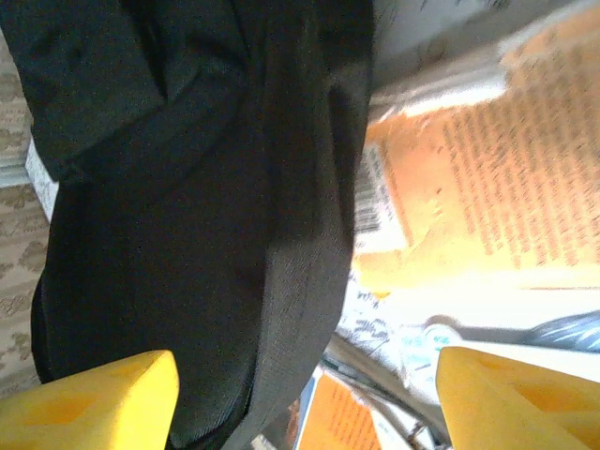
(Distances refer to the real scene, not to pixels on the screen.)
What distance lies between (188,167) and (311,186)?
4.14 inches

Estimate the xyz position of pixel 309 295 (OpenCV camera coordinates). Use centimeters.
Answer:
(0.2, 2.4, 12.3)

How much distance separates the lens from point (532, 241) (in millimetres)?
153

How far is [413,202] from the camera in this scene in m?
0.181

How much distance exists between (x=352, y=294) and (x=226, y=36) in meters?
0.171

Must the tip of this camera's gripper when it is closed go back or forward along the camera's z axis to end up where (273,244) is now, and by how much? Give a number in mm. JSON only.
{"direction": "forward", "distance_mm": 20}

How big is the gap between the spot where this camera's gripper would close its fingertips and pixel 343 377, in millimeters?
176

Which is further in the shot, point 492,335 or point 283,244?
point 492,335

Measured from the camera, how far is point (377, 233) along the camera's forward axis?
0.651ft

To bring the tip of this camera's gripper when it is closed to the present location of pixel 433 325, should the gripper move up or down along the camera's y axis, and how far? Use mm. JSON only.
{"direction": "down", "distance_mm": 24}

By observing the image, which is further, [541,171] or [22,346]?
[22,346]

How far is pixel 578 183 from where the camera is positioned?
5.39 inches

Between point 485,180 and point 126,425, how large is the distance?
0.155m

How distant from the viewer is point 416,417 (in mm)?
226

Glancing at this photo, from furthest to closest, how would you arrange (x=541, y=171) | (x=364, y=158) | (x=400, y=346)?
1. (x=400, y=346)
2. (x=364, y=158)
3. (x=541, y=171)

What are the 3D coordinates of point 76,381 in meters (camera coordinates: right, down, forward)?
(-0.046, 0.032, 0.074)

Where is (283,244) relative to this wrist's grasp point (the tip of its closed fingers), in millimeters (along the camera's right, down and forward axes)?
(-7, -30, 21)

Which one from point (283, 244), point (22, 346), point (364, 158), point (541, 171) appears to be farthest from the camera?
point (22, 346)

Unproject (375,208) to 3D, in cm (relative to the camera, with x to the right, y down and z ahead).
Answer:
(3.9, -0.9, 19.4)

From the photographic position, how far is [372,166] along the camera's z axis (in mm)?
189

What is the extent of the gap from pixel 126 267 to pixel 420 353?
19.9 cm

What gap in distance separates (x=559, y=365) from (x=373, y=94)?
15.8cm

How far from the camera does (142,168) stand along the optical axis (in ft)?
0.747

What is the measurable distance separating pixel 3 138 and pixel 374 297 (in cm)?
72.3

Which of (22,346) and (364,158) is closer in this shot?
(364,158)

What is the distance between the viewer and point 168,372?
3.49 inches

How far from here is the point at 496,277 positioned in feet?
0.551
